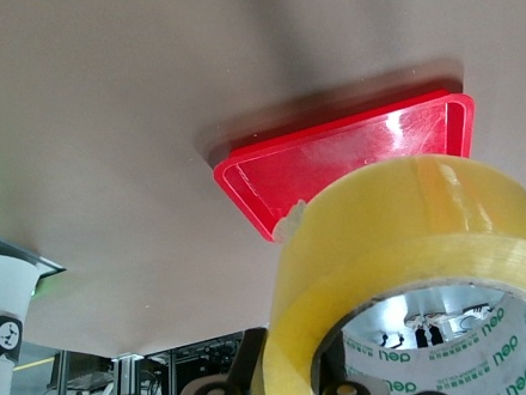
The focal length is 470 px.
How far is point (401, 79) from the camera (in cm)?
52.9
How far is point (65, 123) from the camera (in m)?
0.491
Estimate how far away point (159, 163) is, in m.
0.578
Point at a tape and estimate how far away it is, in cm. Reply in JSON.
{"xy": [429, 222], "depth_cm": 12.1}
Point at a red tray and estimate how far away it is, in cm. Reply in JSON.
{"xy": [275, 174], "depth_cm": 62.7}
